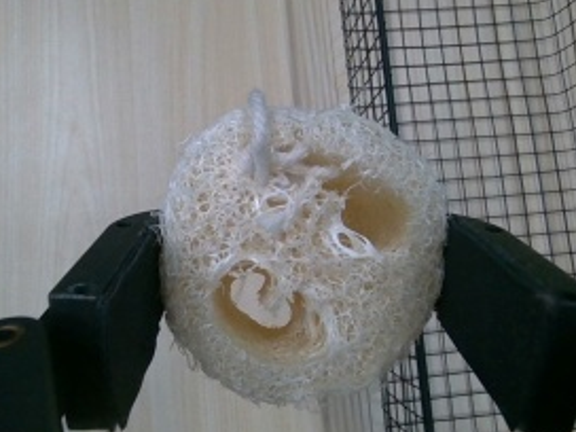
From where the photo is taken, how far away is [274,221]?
84mm

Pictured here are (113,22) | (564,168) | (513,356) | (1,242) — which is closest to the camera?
(513,356)

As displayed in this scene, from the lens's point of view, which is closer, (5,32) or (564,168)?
(5,32)

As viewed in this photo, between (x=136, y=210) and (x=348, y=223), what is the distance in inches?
8.34

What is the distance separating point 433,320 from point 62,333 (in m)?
0.26

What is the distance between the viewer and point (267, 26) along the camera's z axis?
301 millimetres

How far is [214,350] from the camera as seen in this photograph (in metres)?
0.09

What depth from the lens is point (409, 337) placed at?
92 millimetres

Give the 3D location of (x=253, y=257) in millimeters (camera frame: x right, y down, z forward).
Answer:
(-7, 8, 85)

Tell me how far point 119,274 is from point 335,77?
0.26 metres

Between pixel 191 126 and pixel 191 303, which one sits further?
pixel 191 126

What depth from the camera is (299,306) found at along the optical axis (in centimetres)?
8.8

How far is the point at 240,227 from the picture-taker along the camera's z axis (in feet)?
0.28

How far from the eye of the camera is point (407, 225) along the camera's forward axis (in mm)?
90

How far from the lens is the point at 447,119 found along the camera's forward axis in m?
0.31

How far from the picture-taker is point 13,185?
0.27 meters

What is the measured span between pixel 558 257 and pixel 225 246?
285mm

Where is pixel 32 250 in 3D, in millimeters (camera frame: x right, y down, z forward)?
(-153, 21, 266)

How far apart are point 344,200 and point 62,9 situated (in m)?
0.28

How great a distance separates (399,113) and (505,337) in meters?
0.24

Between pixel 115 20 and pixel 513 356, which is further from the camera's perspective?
pixel 115 20

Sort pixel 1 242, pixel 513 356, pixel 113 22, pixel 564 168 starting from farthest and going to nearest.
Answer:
pixel 564 168 > pixel 113 22 > pixel 1 242 > pixel 513 356

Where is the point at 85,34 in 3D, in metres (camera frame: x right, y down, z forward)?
(-0.131, -0.117, 0.286)
